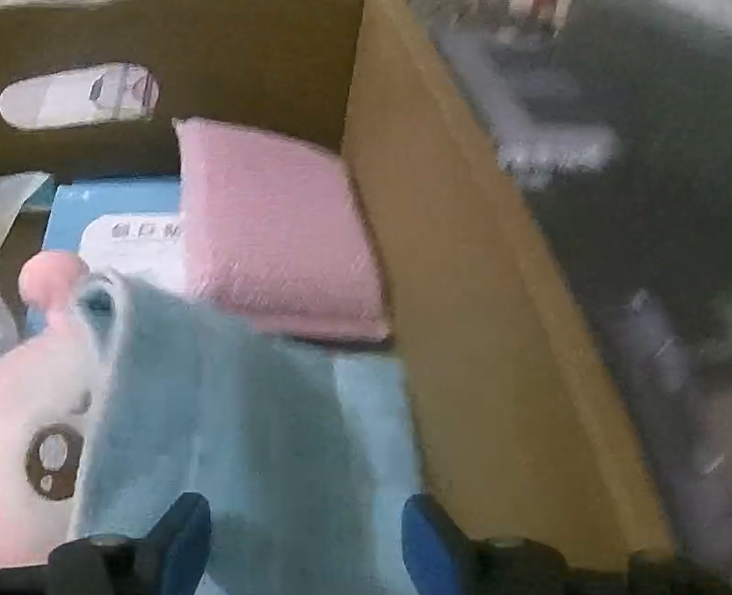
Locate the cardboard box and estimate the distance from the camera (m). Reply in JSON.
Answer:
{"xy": [486, 250], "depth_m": 0.195}

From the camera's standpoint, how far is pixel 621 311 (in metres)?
0.41

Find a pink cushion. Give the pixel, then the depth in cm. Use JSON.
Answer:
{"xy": [276, 232], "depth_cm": 27.2}

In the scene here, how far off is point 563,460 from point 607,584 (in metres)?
0.07

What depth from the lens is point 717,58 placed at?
2.285 feet

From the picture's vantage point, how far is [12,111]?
0.29m

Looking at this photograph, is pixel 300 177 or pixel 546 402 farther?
pixel 300 177

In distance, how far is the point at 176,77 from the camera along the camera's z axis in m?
0.30

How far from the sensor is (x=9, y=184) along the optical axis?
29.3 cm

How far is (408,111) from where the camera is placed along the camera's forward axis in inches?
9.95

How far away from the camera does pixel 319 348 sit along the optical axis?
0.26 meters

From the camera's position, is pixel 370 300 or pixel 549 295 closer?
pixel 549 295

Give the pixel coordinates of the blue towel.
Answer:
(221, 451)

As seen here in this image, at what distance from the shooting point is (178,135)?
0.31m

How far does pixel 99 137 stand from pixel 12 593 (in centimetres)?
27.4

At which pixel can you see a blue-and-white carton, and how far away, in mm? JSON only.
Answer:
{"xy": [111, 223], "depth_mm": 289}

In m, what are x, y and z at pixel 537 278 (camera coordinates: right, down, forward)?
(0.045, -0.005, 0.175)

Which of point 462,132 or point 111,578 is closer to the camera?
point 111,578

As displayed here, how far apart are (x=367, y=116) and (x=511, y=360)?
0.16 metres

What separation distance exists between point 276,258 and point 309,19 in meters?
0.12

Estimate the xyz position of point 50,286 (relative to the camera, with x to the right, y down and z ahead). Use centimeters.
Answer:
(-10.2, -0.5, 20.7)
